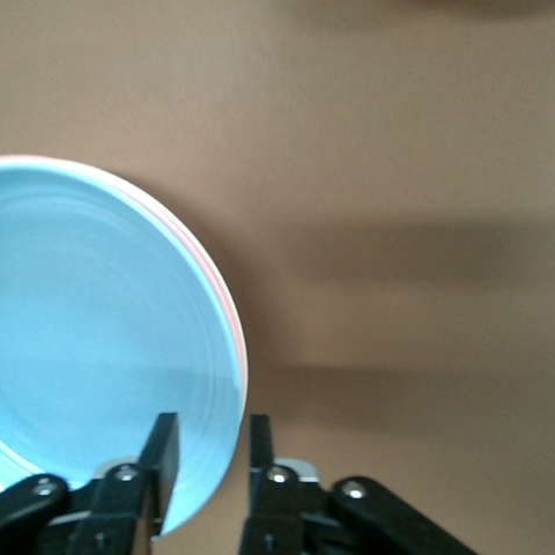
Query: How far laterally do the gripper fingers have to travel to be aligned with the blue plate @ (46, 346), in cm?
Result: About 9.2cm left, I think.
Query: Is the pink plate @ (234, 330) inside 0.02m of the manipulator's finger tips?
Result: No
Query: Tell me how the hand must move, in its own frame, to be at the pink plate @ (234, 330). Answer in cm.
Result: Move the gripper 0.7cm right, 3.4cm up and 3.3cm forward.
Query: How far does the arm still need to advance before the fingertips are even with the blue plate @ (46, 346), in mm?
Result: 72mm from the fingertips.
